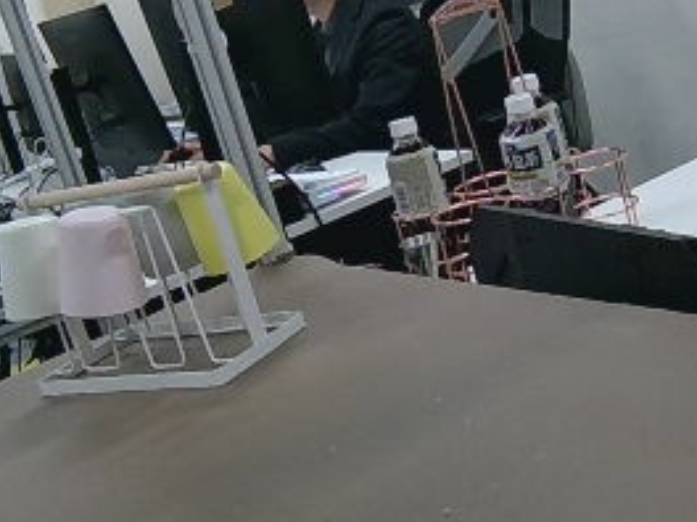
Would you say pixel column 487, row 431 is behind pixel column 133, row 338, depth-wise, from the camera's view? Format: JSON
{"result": false}
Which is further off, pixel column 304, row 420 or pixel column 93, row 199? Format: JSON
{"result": "pixel column 93, row 199"}
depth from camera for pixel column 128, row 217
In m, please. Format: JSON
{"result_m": 1.076}
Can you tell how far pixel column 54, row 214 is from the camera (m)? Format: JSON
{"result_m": 1.150}
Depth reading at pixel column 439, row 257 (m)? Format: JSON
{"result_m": 1.284}
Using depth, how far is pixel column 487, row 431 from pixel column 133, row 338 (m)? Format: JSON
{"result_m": 0.540}
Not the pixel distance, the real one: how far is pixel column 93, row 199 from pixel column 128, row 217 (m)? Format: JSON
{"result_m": 0.062}
